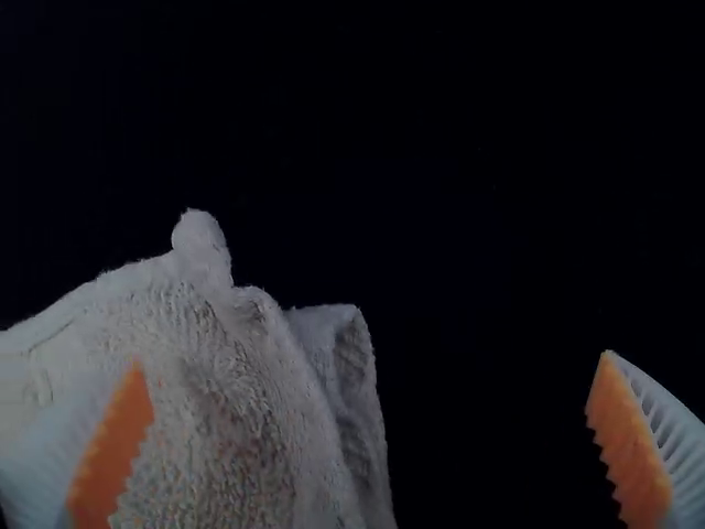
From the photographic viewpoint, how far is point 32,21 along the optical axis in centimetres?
24.8
